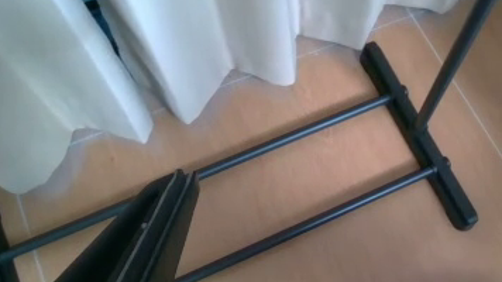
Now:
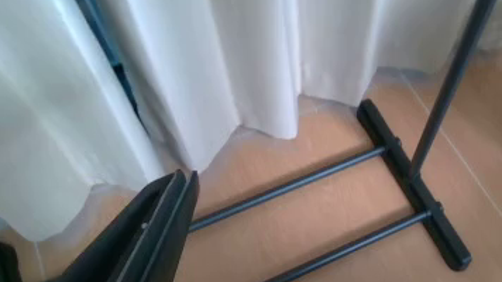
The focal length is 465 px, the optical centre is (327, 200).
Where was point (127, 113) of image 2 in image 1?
[109, 62]
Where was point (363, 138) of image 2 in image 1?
[366, 86]
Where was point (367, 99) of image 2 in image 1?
[372, 42]
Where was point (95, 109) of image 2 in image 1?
[69, 55]
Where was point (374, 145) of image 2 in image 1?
[378, 94]
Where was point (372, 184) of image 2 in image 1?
[376, 136]
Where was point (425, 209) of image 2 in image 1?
[431, 164]
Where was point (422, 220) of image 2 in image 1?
[427, 176]
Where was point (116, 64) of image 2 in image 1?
[91, 1]
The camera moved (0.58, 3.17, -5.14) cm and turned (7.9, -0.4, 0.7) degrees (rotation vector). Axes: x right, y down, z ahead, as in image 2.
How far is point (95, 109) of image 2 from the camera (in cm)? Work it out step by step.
Same point in image 1: (69, 55)
Lens distortion: small
With the camera's turn undone = (69, 55) rotated by (-7.9, 0.4, -0.7) degrees = (80, 126)
Disparity in y = 126 − 109 = 17 px
Pixels from centre = 126 − 200 = -74 px
Depth = (focal length × move down − pixels from centre × move ahead) / disparity = (465 × 3.17 − (-74) × (-5.14)) / 17 = (1474.05 − 380.36) / 17 = 1093.69 / 17 = 64.3 cm
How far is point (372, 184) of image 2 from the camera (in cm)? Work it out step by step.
Same point in image 1: (376, 136)
Lens distortion: small
With the camera's turn undone = (376, 136) rotated by (-7.9, 0.4, -0.7) degrees = (378, 200)
Disparity in y = 200 − 184 = 16 px
Pixels from centre = 200 − 200 = 0 px
Depth = (focal length × move down − pixels from centre × move ahead) / disparity = (465 × 3.17 − 0 × (-5.14)) / 16 = (1474.05 − 0) / 16 = 1474.05 / 16 = 92.1 cm
